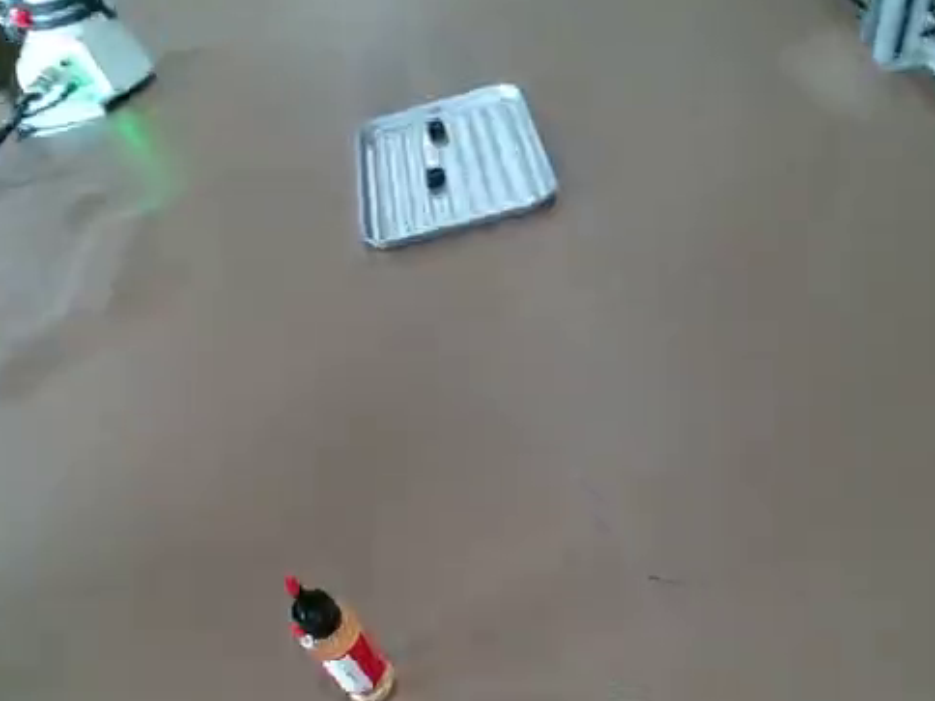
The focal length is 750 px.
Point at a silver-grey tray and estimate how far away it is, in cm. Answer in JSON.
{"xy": [474, 136], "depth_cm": 83.1}
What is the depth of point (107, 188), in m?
0.994
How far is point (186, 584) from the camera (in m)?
0.546
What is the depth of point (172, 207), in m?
0.913
